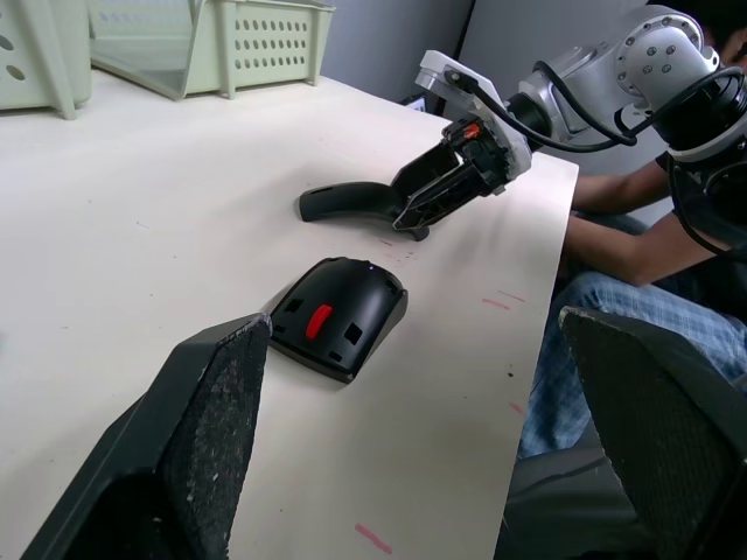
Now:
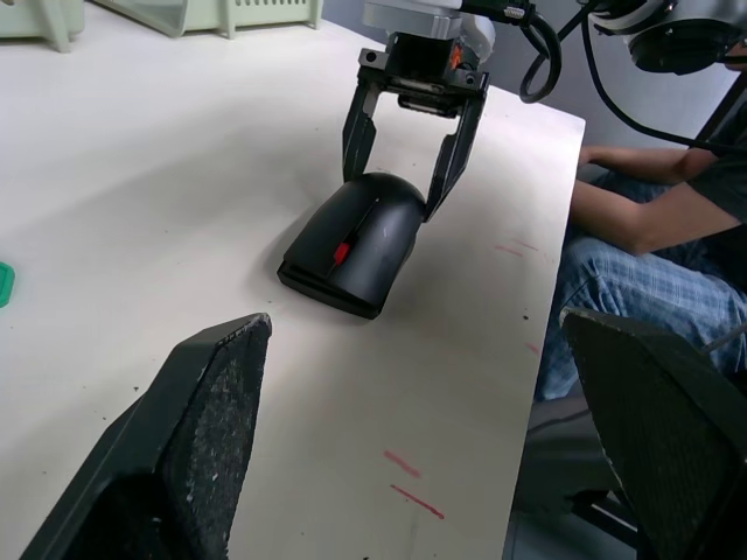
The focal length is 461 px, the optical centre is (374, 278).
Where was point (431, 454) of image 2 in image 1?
[404, 526]
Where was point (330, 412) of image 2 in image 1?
[303, 483]
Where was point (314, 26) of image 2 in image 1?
[313, 83]
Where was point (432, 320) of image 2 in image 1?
[412, 380]
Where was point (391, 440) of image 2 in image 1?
[363, 512]
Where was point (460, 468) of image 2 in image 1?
[433, 541]
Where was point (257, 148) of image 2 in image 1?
[248, 208]
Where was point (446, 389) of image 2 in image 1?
[423, 454]
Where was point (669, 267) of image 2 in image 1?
[675, 300]
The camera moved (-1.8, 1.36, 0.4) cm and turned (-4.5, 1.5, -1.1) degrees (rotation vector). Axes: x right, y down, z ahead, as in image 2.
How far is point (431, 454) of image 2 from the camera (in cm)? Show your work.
Match in image 1: (404, 526)
Lens distortion: small
Corrected for the turn = (404, 526) rotated by (4.5, -1.5, 1.1) degrees = (387, 481)
Shift in x = 387 - 431 = -44 px
Pixels from centre = 387 - 374 = 13 px
Depth = (focal length * move right - pixels from centre * move ahead) / shift = (461 * (-1.8) - 13 * 0.4) / (-44) = (-829.8 - 5.2) / (-44) = -835 / (-44) = 19.0 cm
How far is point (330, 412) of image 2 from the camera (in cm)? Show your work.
Match in image 1: (303, 483)
Lens distortion: small
Corrected for the turn = (303, 483) rotated by (4.5, -1.5, 1.1) degrees = (289, 440)
Shift in x = 289 - 330 = -41 px
Pixels from centre = 289 - 374 = -85 px
Depth = (focal length * move right - pixels from centre * move ahead) / shift = (461 * (-1.8) - (-85) * 0.4) / (-41) = (-829.8 - (-34)) / (-41) = -795.8 / (-41) = 19.4 cm
